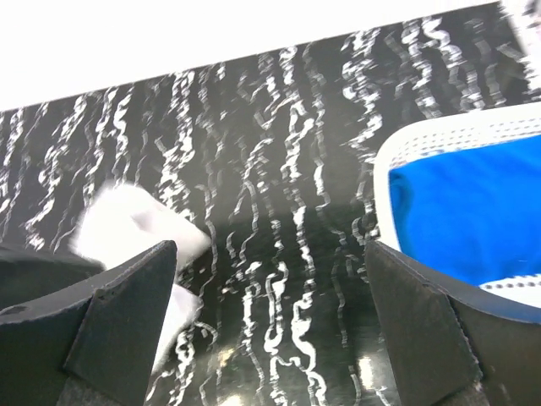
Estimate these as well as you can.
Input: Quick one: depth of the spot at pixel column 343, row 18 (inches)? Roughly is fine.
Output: about 23 in
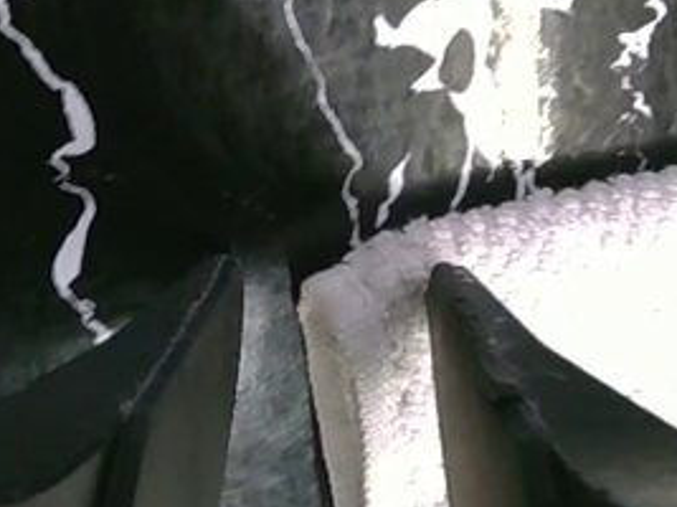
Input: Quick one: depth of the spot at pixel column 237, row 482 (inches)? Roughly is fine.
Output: about 7 in
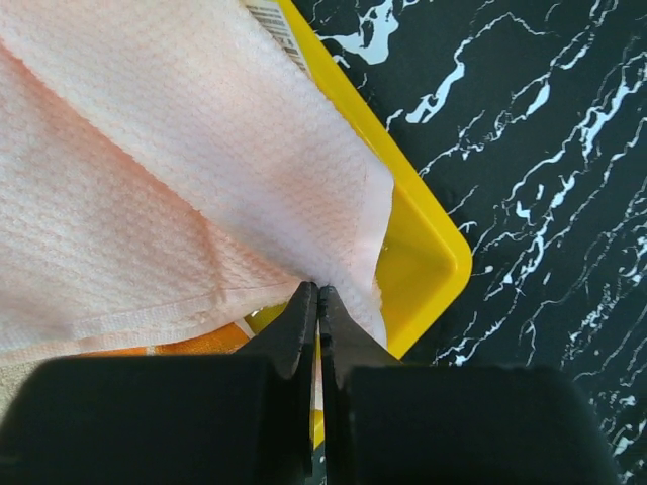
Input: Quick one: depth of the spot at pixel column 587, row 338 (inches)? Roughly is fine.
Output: about 13 in
